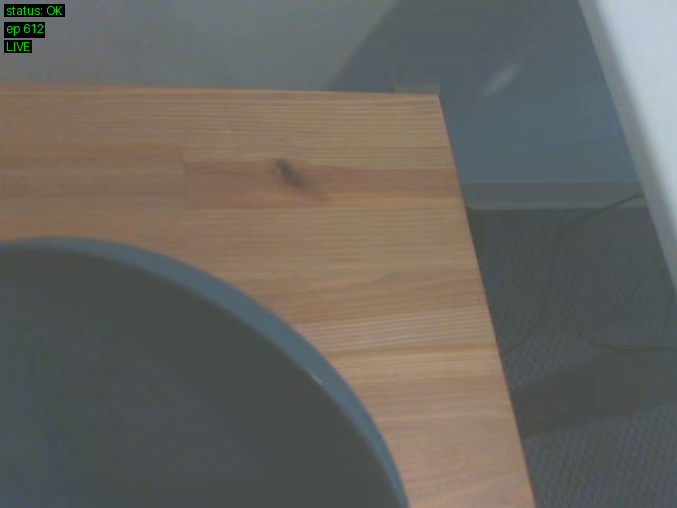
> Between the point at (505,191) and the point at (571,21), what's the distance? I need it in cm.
47.5
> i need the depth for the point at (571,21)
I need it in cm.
84.4
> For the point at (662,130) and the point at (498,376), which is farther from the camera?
point at (662,130)
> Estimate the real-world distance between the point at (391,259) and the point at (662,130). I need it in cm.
23.5
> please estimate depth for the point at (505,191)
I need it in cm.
128.6
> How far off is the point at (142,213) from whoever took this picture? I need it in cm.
37.6
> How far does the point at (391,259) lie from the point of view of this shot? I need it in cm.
40.3
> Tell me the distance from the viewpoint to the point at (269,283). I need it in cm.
37.8
